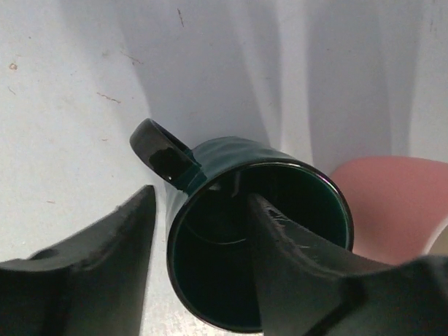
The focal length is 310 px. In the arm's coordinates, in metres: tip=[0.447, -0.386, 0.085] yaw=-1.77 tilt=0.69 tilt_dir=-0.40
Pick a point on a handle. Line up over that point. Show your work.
Handle: pixel (159, 150)
Where the gripper would land: (185, 169)
Error right in the image ≈ -0.018 m
Error up in the image ≈ 0.026 m
Image right, in the arm's axes = (cos(yaw), sin(yaw)) = (cos(-1.77), sin(-1.77)) = (-0.198, -0.980)
Image up, in the arm's axes = (-sin(yaw), cos(yaw)) = (0.980, -0.198)
Move = error right * image right + error up * image up = -0.018 * (-0.198, -0.980) + 0.026 * (0.980, -0.198) = (0.029, 0.012) m
Goal = tip + move = (0.447, -0.386) + (0.029, 0.012) = (0.476, -0.374) m
Length of the move = sqrt(0.029^2 + 0.012^2) = 0.031 m
Lined up to begin with (within 0.02 m)? 0.031 >= 0.02, so no
